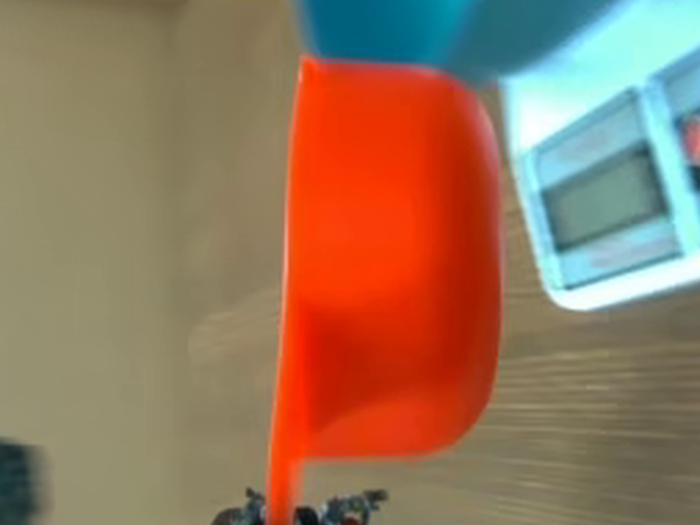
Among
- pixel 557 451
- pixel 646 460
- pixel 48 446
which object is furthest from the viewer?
pixel 48 446

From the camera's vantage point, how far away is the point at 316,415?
0.303ft

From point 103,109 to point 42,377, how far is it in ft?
0.988

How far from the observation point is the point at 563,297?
33.3 centimetres

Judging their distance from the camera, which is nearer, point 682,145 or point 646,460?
point 682,145

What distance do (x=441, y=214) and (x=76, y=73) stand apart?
3.150 feet

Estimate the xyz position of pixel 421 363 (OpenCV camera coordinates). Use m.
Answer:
(0.007, 0.010, 0.094)

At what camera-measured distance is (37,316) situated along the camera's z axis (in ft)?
3.065

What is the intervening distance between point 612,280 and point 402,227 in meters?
0.231

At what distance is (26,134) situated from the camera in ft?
3.114

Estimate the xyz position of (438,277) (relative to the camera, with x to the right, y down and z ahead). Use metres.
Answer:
(0.009, 0.001, 0.094)

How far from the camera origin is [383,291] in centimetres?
9.3

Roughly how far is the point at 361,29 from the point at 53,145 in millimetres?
712

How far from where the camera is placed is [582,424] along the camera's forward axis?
34.8 cm

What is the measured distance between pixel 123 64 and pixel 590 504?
809 mm

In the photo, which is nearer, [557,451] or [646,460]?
[646,460]

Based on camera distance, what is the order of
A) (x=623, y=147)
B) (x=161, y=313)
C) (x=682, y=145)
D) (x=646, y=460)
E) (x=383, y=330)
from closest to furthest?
1. (x=383, y=330)
2. (x=682, y=145)
3. (x=623, y=147)
4. (x=646, y=460)
5. (x=161, y=313)

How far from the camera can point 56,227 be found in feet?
3.135

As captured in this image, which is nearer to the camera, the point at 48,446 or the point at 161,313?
the point at 48,446

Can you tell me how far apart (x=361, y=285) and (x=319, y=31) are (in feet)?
0.830

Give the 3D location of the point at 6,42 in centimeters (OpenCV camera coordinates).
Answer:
(-37.1, -23.8, 94.7)

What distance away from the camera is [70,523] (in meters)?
0.914

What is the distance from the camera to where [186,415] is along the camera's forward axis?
0.957m
